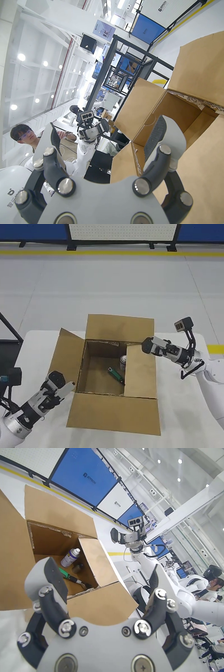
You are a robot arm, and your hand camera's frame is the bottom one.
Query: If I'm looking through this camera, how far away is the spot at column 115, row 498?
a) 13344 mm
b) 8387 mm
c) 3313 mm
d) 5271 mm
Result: c)
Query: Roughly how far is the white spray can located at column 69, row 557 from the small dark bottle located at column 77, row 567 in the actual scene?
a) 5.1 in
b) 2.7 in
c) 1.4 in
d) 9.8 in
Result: b)
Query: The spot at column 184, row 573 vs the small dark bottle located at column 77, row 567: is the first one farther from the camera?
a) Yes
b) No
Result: a)
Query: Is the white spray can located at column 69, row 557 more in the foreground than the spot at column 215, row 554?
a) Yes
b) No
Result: a)
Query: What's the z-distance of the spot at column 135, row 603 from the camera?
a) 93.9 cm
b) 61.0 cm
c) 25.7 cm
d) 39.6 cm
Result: d)
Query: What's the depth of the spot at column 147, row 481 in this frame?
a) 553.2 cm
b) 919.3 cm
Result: a)
